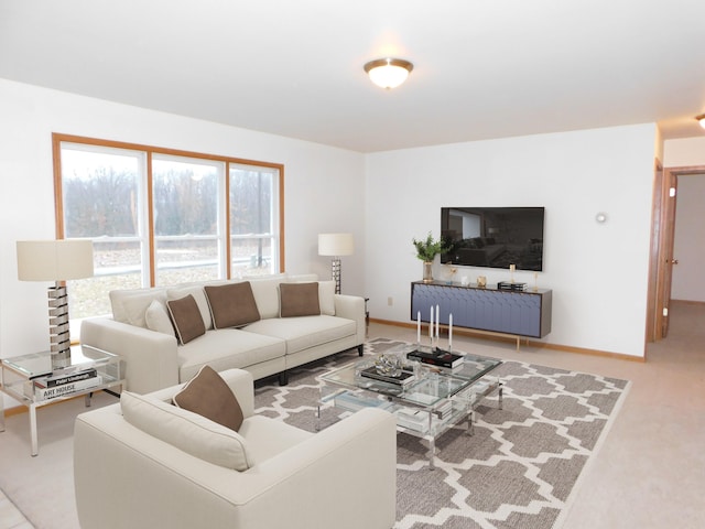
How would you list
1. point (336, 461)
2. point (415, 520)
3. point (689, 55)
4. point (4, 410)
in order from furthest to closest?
point (4, 410) → point (689, 55) → point (415, 520) → point (336, 461)

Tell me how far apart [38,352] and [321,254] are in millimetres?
3065

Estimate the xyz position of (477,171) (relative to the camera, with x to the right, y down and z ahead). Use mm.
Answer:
(1584, -1179, 6090)

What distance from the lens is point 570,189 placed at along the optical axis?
5.46m

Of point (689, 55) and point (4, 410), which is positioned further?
point (4, 410)

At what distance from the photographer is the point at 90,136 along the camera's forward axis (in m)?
4.05

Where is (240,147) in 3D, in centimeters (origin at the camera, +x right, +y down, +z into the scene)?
(-124, -130, 531)

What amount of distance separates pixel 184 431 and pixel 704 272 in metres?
9.74

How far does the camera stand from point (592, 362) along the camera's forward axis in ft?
16.9

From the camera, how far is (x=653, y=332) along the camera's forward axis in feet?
19.9

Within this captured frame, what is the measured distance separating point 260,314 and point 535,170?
11.7ft

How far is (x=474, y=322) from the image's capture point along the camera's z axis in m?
5.79

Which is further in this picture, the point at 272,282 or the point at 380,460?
the point at 272,282

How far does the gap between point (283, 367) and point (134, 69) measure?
2.60 meters

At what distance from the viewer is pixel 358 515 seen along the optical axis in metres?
1.89

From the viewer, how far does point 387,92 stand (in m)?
3.84

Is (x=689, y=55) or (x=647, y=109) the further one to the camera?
(x=647, y=109)

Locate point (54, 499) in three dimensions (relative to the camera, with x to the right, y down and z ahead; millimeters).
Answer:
(-1580, 1247, 2549)

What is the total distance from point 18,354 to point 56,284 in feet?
2.41

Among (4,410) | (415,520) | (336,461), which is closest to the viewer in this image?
(336,461)

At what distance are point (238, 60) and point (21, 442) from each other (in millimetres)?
2917

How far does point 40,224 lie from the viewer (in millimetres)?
3787

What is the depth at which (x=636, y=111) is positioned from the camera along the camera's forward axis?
4445 mm
